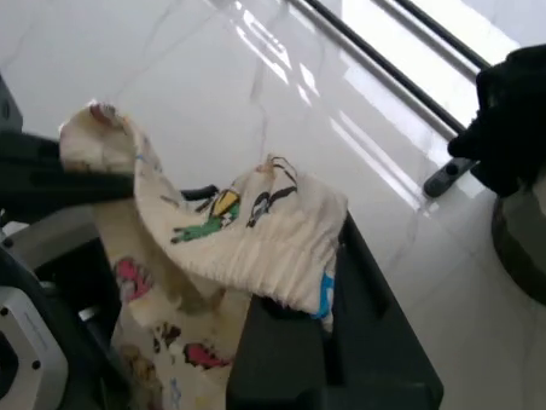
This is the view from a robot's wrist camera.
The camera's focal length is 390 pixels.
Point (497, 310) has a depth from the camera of 0.724m.
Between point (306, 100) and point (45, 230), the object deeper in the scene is point (306, 100).
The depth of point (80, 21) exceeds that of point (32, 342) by 0.669m.
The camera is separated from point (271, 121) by 0.876m.
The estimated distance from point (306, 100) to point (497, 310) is 0.573m.
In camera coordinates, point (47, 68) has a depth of 0.983m.
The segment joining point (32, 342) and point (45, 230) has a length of 0.283m.
